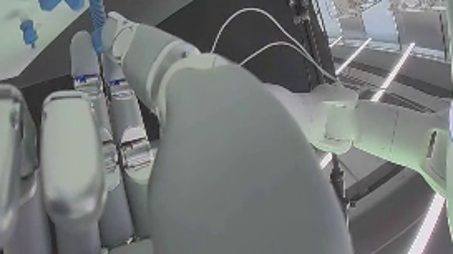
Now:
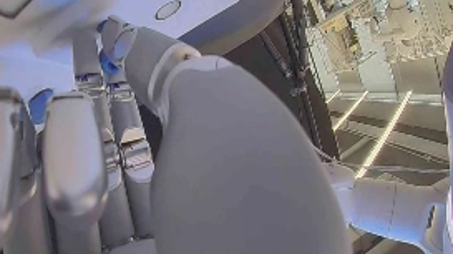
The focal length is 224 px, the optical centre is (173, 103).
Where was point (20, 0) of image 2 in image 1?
out of view
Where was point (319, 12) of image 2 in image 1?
out of view
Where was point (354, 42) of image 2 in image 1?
out of view
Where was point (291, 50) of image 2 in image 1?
out of view
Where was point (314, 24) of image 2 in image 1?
out of view
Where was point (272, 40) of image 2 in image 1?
out of view
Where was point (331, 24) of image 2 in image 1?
out of view
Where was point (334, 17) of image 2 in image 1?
out of view
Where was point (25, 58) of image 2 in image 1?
out of view
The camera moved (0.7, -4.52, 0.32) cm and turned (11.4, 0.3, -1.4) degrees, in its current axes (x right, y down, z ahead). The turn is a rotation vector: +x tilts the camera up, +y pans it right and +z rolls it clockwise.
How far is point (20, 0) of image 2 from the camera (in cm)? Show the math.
Same point in image 1: out of view, so can't triangulate
Depth ≈ 6.0 cm
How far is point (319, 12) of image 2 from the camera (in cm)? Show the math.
Same point in image 1: out of view, so can't triangulate
Depth ≈ 261.9 cm
